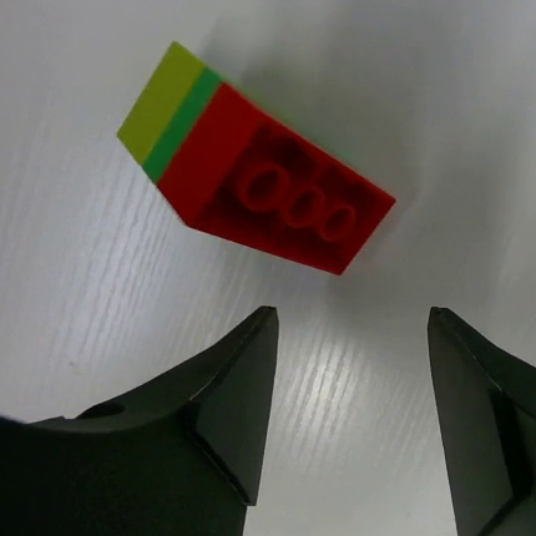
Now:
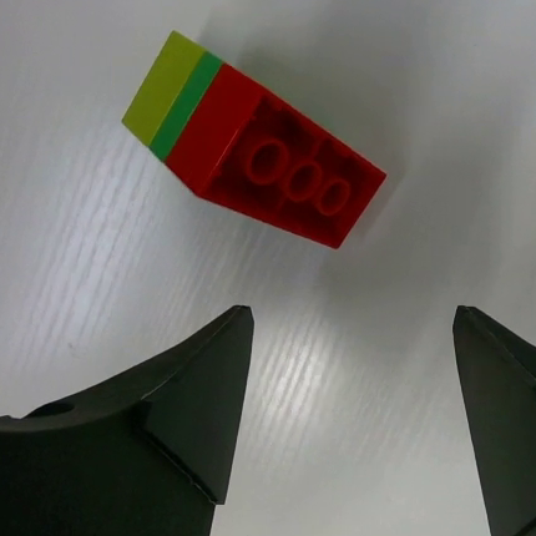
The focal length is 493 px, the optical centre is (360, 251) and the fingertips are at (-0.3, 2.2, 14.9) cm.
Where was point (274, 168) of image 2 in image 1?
[273, 195]
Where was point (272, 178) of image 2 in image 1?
[270, 205]
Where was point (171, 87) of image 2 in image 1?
[166, 105]
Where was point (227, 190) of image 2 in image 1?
[220, 219]
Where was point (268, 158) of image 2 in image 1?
[266, 185]
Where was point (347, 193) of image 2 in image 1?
[352, 219]
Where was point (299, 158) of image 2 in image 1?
[301, 184]
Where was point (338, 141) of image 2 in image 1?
[343, 166]
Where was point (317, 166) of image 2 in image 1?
[319, 192]
